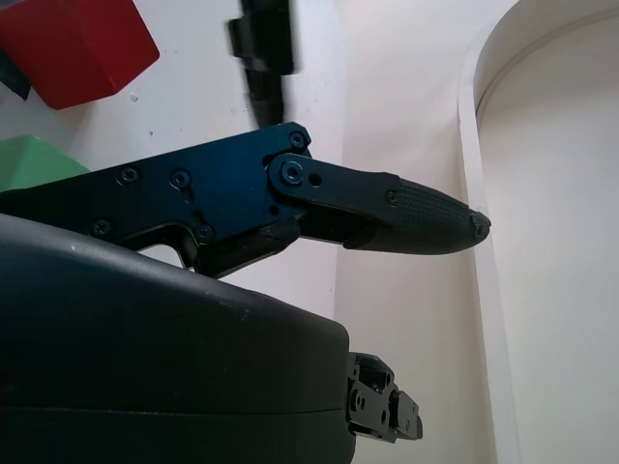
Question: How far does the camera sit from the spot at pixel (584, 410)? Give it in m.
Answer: 0.537 metres

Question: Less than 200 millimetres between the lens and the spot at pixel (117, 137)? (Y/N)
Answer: N

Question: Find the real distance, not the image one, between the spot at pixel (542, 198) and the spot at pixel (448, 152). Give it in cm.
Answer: 19.3 centimetres

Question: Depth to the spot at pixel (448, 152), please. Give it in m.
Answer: 0.763 metres

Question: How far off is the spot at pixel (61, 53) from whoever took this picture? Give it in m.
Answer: 0.181 metres

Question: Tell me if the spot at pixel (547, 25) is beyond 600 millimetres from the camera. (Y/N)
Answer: Y

